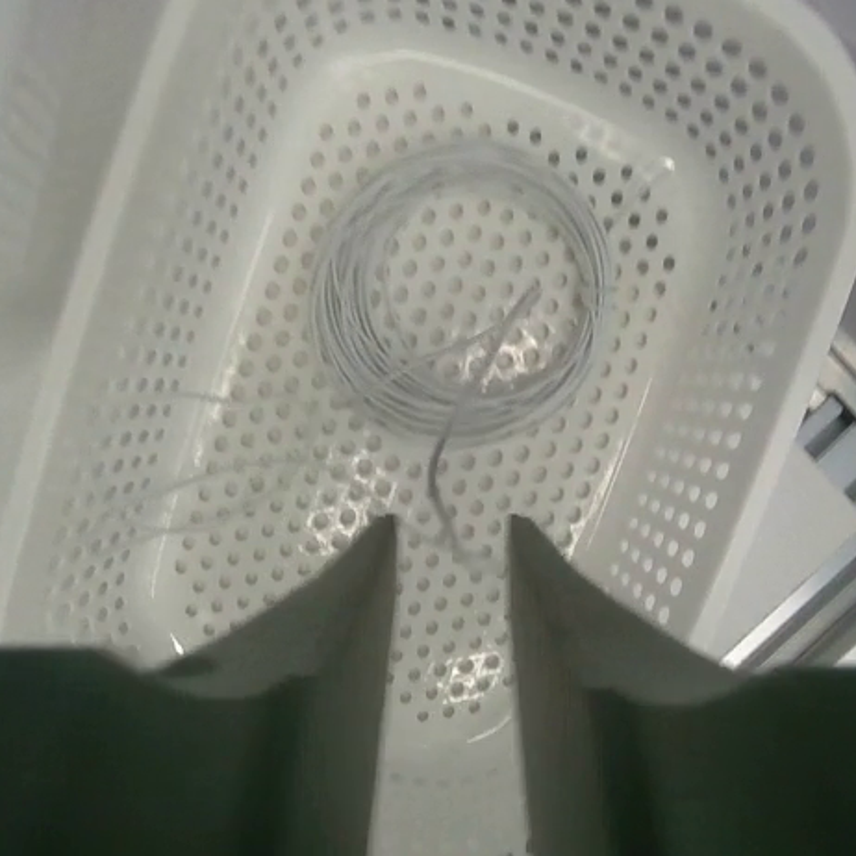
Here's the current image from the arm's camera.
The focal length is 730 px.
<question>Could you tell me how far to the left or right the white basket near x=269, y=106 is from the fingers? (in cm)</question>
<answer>7.4cm to the left.</answer>
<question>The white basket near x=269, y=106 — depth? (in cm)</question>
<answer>29.2cm.</answer>
